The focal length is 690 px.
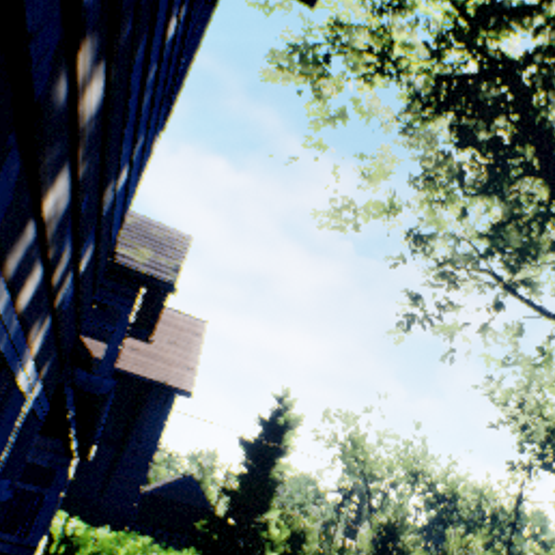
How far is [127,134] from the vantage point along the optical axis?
3169mm

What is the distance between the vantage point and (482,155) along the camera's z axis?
615 inches

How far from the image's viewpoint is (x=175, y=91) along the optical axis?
4536 mm

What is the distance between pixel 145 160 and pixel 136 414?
24308mm

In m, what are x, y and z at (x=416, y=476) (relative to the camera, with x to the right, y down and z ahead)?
(12.08, 17.34, 56.57)

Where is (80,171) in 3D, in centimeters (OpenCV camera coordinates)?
(-57, -30, 236)

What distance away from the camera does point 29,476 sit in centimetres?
1436

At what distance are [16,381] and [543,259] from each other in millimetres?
22188

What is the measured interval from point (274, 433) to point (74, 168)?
4970cm

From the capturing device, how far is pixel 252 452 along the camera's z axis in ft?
162

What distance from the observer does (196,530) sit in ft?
174

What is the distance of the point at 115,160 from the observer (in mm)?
3073

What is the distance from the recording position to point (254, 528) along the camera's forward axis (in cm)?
4712

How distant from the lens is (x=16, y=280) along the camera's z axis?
6.57ft

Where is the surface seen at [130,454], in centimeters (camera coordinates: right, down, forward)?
(-538, 695, 2702)
